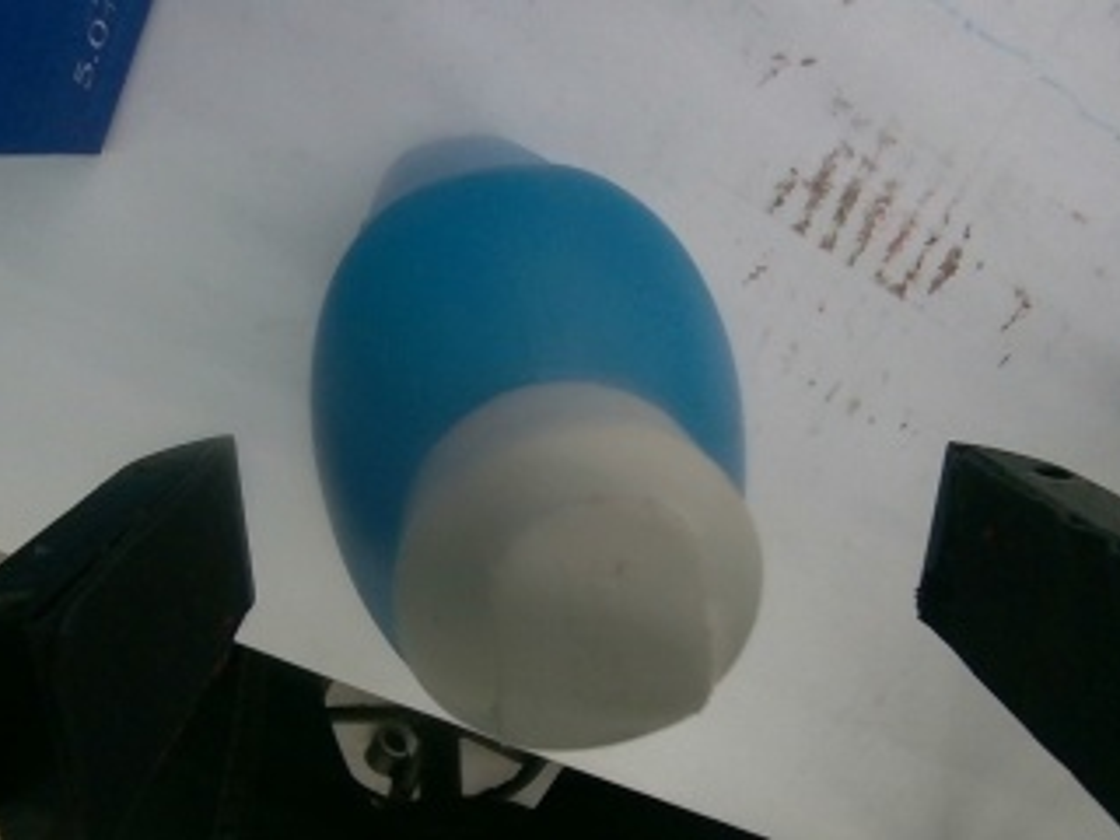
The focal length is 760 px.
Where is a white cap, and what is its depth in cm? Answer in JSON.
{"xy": [575, 575], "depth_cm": 5.4}
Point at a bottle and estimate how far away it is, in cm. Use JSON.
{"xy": [530, 428], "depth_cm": 6.2}
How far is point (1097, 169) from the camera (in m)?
0.251
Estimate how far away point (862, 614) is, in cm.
30.5
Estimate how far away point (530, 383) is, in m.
0.070
